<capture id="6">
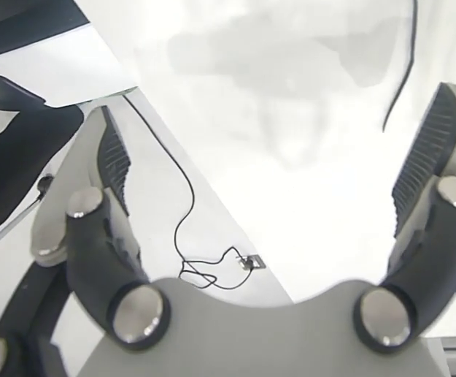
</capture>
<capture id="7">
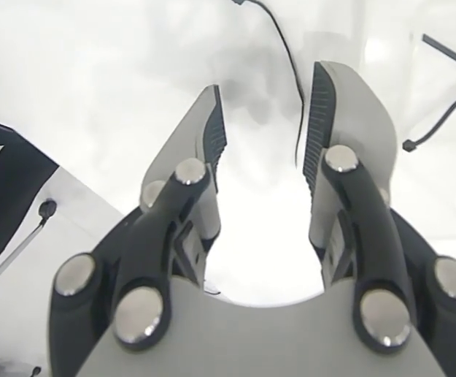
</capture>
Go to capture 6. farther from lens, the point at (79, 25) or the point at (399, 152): The point at (79, 25).
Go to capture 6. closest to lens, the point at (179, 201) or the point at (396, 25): The point at (396, 25).
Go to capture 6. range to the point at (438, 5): 10.4 centimetres.
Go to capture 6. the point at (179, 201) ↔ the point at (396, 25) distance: 135.9 centimetres.
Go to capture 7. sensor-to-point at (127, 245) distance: 8.1 centimetres.
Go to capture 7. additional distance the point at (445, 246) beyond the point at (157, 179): 12.0 centimetres.
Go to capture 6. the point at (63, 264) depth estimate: 8.9 centimetres.
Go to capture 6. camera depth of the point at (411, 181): 8.8 centimetres.
